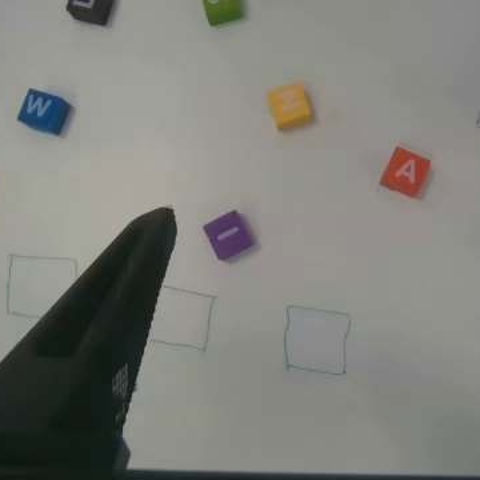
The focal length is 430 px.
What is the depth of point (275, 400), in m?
0.34
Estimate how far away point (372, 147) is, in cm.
36.0
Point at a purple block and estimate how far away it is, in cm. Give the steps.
Position in the image: (231, 240)
Edges: (219, 217), (237, 254)
Size in pixels = sqrt((237 - 219)^2 + (254 - 217)^2) = 41 px
Real size ≈ 3.2 cm
Distance from the camera = focal length * real size / size in pixels = 430 * 3.2 / 41 = 33.6 cm
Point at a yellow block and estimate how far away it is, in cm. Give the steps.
Position in the image: (287, 98)
Edges: (283, 86), (296, 126)
Size in pixels = sqrt((296 - 283)^2 + (126 - 86)^2) = 42 px
Real size ≈ 3.3 cm
Distance from the camera = focal length * real size / size in pixels = 430 * 3.3 / 42 = 33.8 cm
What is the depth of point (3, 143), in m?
0.37
